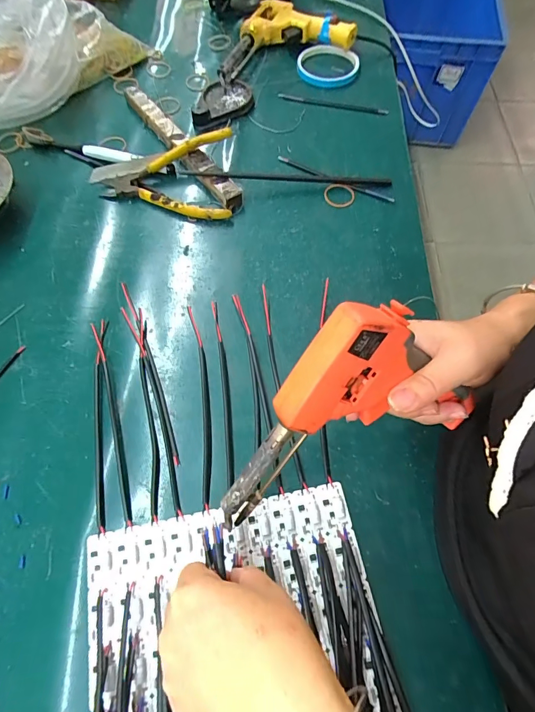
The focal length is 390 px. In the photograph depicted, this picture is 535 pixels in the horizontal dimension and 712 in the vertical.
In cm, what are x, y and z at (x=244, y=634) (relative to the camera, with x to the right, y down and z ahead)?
(-1.1, 13.1, 18.3)

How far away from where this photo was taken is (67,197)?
0.435m

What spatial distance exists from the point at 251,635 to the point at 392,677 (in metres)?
0.129

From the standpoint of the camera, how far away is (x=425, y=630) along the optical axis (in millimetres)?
276

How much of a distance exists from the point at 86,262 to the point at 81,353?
10.3 centimetres

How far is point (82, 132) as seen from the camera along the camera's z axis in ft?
1.628

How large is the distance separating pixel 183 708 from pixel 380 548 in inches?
6.64

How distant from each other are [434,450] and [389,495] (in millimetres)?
55

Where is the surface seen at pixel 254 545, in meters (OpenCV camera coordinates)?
(-0.010, 0.143, 0.294)

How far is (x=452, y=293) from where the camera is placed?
1.324m

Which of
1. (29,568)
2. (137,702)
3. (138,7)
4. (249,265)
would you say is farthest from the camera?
(138,7)

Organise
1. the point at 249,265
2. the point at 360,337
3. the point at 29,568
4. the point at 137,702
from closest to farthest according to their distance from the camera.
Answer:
1. the point at 360,337
2. the point at 137,702
3. the point at 29,568
4. the point at 249,265

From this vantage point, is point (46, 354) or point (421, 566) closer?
point (421, 566)

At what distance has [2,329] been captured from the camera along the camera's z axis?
366 millimetres

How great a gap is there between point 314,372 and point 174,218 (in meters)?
0.288

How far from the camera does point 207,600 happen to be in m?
0.197

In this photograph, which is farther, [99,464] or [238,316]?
[238,316]

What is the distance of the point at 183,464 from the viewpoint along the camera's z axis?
0.320 metres

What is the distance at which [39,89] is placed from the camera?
0.424 meters

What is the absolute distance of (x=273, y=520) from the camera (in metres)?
0.301

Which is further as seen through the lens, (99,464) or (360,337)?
(99,464)

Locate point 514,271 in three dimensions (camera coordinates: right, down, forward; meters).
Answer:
(0.872, -0.299, 1.390)

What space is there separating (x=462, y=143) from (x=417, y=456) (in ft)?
6.213
